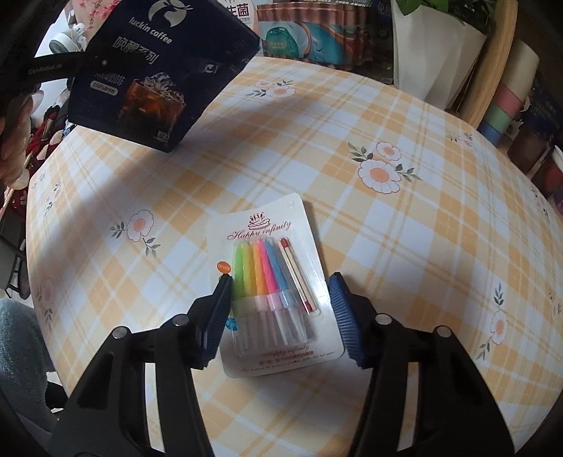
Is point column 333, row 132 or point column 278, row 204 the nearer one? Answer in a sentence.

That's point column 278, row 204.

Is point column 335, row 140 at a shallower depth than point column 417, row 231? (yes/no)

no

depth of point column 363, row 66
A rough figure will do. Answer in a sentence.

The camera is 34 centimetres from point column 363, row 66.

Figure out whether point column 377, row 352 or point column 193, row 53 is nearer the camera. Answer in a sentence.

It's point column 377, row 352.

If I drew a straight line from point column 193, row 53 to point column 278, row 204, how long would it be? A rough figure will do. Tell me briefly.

About 15 centimetres, straight-line.

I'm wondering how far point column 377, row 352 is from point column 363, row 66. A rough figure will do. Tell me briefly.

About 49 centimetres apart.

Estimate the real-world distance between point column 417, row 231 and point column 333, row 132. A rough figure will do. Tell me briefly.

About 12 centimetres apart.

